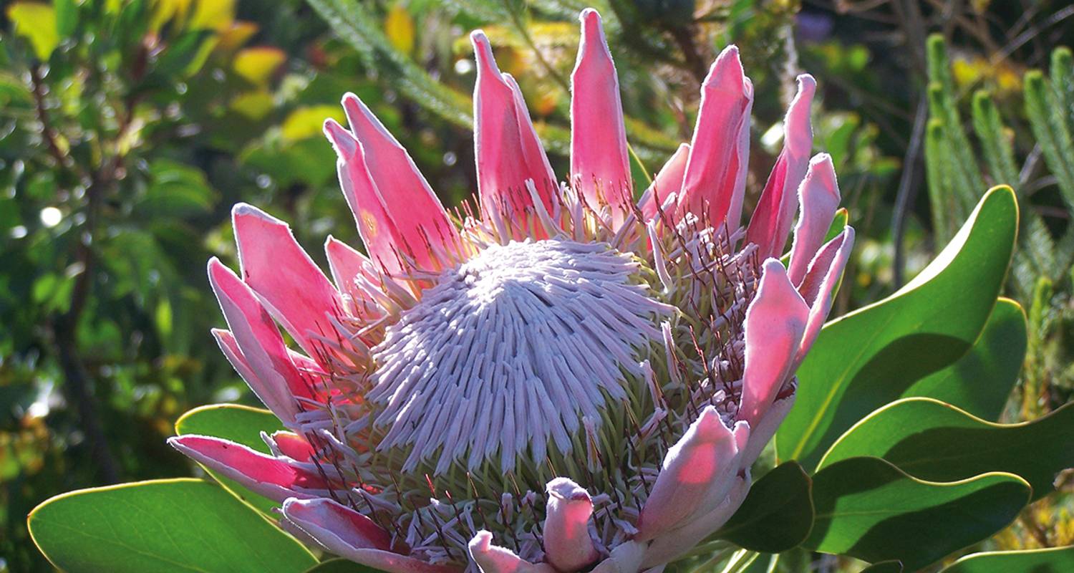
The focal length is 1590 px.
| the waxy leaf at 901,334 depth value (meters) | 0.473 |
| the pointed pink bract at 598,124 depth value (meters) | 0.483 |
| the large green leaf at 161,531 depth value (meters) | 0.464 |
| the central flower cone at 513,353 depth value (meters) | 0.454 |
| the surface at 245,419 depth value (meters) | 0.503 |
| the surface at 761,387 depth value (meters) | 0.400 |
